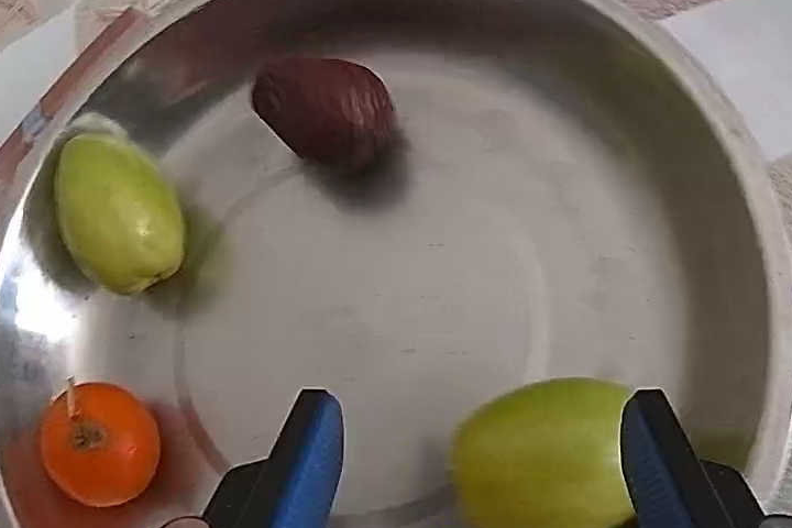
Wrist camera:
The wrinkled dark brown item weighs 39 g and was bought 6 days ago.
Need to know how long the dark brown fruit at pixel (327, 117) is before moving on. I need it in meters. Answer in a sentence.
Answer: I'd guess 0.048 metres.
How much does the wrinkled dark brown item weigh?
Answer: The wrinkled dark brown item weighs 39 g.
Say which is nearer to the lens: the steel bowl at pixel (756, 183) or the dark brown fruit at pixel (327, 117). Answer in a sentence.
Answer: The steel bowl is closest.
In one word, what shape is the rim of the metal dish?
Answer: Round
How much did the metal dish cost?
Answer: I can't tell the metal dish's price from the photo.
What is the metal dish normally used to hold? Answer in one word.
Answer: Food
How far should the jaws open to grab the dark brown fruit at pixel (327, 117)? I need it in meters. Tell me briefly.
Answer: Probably around 0.033 metres.
